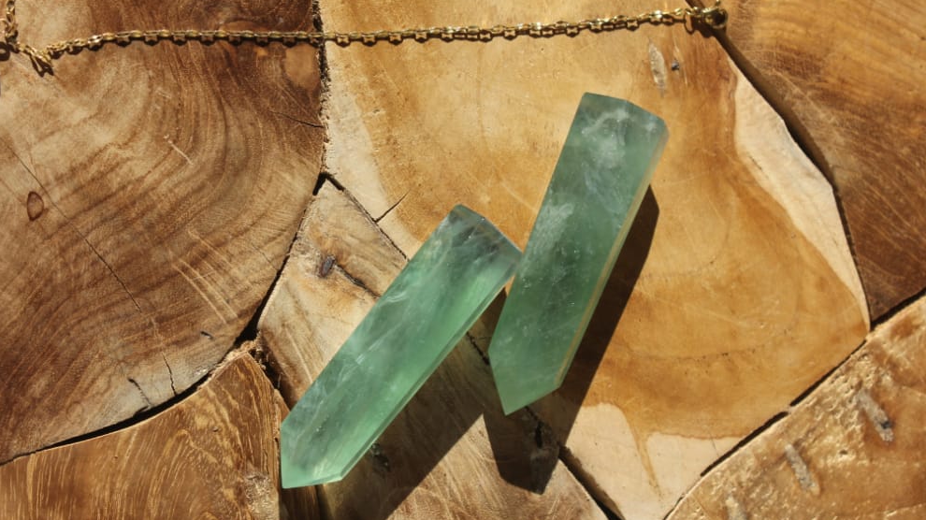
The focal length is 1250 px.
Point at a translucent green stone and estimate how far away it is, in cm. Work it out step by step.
Position in the image: (573, 244)
Endpoints: (508, 412), (630, 103)
Size in pixels = √((630 − 508)² + (412 − 103)²) = 332 px
Real size ≈ 8.9 cm
Depth = focal length × real size / size in pixels = 1250 × 8.9 / 332 = 33.5 cm
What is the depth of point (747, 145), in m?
0.347
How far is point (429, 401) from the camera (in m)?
0.347
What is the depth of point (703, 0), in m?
0.349
